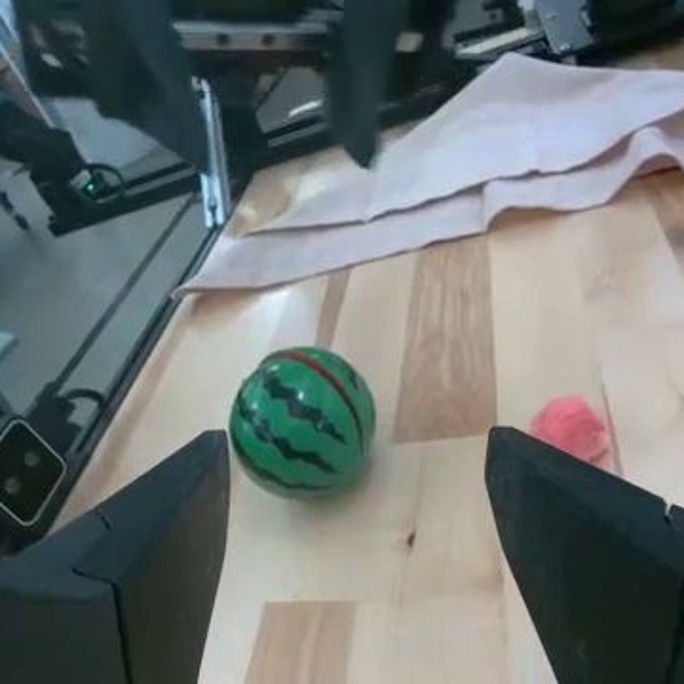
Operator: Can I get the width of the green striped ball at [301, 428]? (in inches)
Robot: Just about 2.3 inches.
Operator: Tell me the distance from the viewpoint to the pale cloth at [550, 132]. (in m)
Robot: Maybe 0.433 metres.
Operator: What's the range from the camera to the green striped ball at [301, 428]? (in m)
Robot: It's about 0.236 metres away.
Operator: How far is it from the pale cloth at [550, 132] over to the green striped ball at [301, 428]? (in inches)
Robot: Around 12.6 inches.
